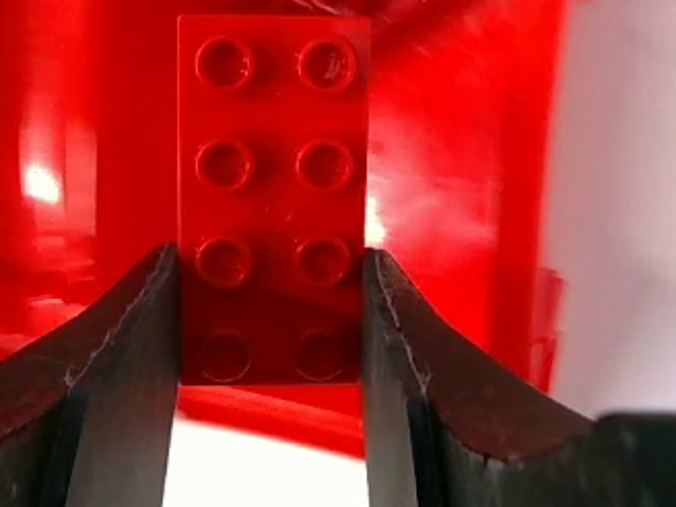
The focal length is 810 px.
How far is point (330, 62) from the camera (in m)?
0.134
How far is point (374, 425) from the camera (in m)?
0.108
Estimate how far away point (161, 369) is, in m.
0.122
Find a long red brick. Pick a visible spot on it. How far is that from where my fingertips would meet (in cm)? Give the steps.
Where the fingertips would meet: at (271, 267), depth ~ 14.9 cm
Long red brick: at (273, 172), depth ~ 13.4 cm
Forward = object depth - fingertip depth = 13.4 - 14.9 = -1.5 cm
Right of the fingertips ~ 0.1 cm
Down from the fingertips ~ -1.8 cm
Distance = sqrt(forward**2 + right**2 + down**2) = sqrt((-1.5)**2 + 0.1**2 + (-1.8)**2) = 2.3 cm
